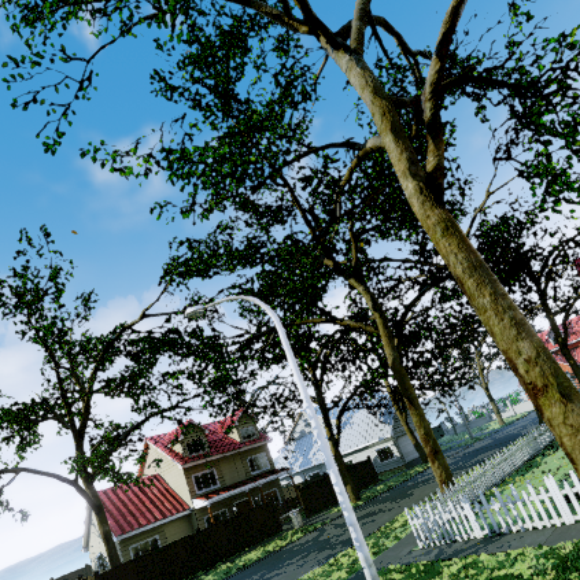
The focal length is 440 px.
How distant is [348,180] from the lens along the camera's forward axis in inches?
885

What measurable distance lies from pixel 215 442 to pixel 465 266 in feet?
89.9

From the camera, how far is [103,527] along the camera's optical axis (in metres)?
23.8

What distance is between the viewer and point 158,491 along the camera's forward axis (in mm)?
31004

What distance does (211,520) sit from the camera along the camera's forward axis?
27.9 metres

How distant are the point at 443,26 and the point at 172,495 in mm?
31262

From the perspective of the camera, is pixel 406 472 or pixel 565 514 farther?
pixel 406 472

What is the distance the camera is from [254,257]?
2479 centimetres

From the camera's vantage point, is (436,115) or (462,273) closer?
(462,273)

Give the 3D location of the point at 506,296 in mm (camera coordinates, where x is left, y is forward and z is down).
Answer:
(-6036, 12057, 259)

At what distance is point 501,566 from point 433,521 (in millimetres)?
3243

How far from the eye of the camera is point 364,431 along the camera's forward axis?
137 ft

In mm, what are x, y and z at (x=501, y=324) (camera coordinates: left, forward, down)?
(-5807, 11819, 1003)

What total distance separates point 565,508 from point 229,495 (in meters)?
24.6

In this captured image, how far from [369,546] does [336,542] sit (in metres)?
3.81

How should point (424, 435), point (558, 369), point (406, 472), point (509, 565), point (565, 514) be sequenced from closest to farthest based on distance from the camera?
1. point (509, 565)
2. point (565, 514)
3. point (558, 369)
4. point (424, 435)
5. point (406, 472)

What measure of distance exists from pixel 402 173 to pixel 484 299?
477cm

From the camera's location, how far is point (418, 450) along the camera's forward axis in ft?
117

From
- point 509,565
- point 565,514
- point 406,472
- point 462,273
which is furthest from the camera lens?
point 406,472

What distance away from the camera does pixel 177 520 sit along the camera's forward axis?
29.1 m

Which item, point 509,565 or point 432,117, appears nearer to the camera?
point 509,565

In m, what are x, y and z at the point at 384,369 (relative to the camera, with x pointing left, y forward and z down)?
(-5.54, 24.99, 4.76)

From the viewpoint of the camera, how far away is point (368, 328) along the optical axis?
22.1 metres
